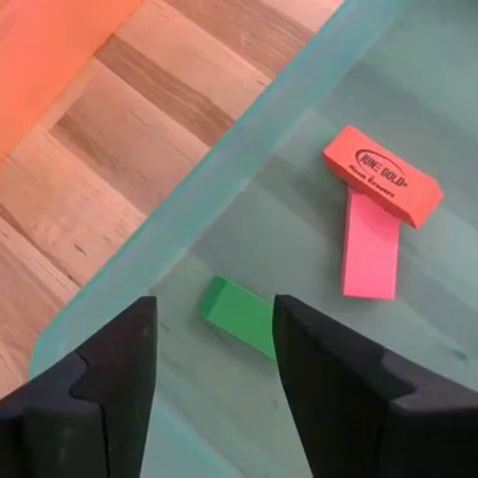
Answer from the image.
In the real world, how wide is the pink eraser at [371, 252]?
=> 2.2 centimeters
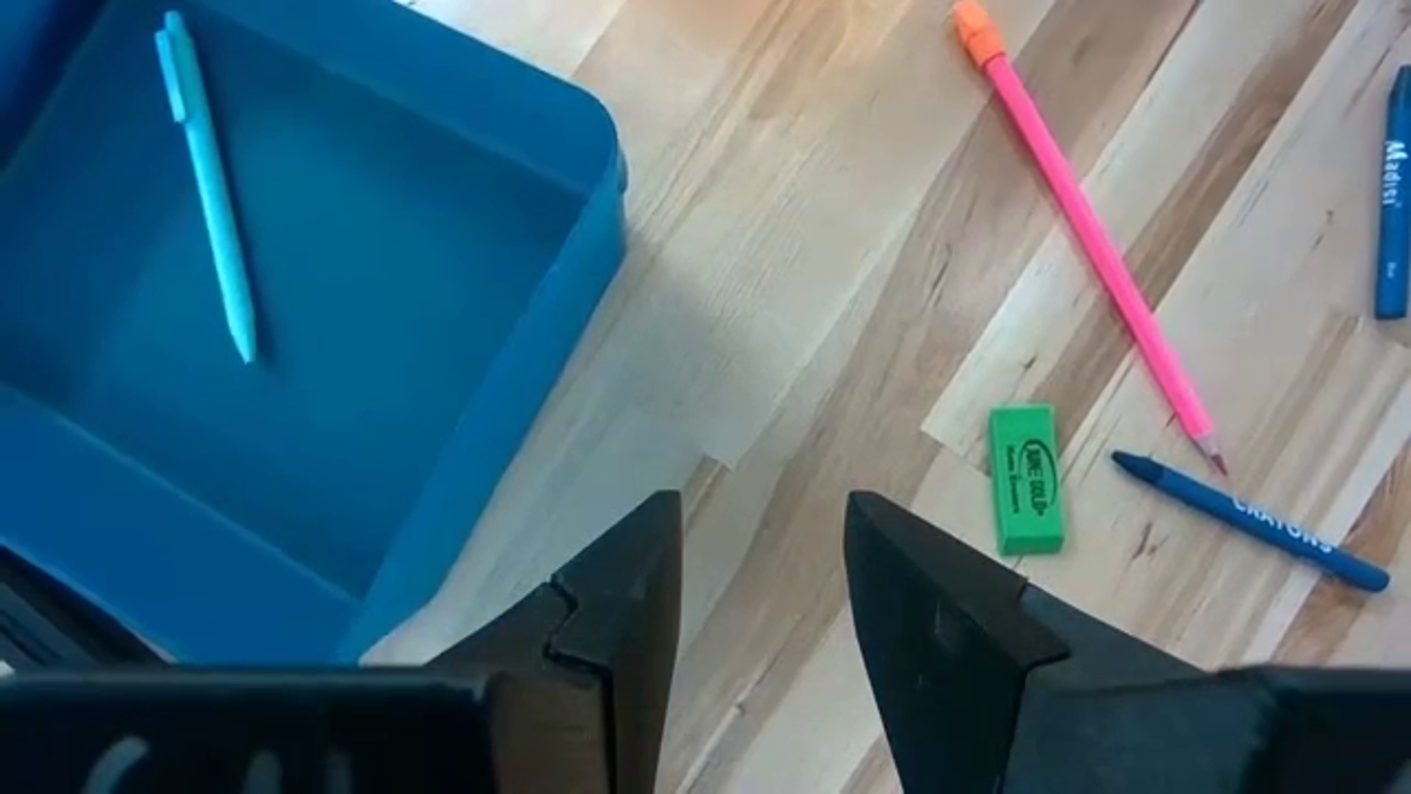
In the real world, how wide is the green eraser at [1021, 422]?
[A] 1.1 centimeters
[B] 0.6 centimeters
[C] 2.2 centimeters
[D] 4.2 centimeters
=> [C]
